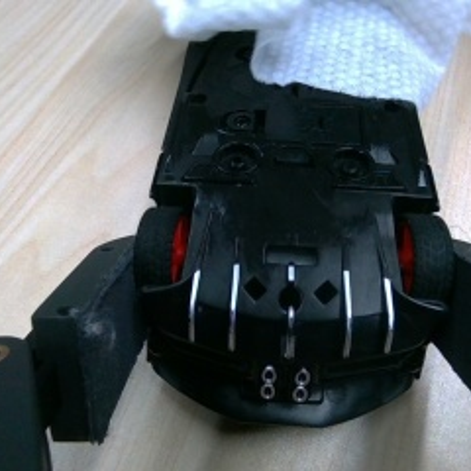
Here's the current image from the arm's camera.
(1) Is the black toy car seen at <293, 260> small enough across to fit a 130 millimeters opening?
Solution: Yes
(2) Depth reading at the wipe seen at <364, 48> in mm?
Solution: 127 millimeters
